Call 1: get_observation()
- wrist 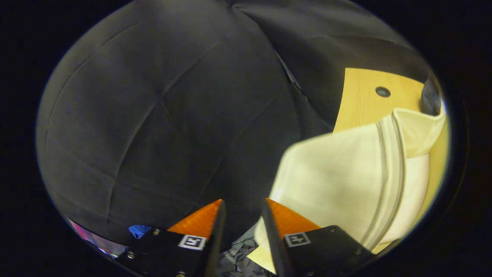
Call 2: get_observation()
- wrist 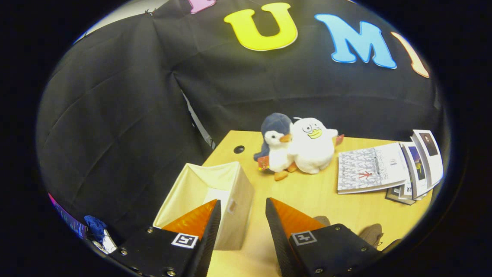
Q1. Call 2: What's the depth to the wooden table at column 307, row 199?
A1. The depth is 36 centimeters.

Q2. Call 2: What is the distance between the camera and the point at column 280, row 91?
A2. Maybe 63 centimeters.

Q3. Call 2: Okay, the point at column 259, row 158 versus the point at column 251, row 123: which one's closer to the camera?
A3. The point at column 259, row 158 is nearer.

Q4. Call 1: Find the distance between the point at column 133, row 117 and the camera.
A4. I'd say 32 centimeters.

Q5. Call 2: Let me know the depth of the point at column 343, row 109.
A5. The depth is 53 centimeters.

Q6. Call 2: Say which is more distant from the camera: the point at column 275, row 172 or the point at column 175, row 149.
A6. That's the point at column 175, row 149.

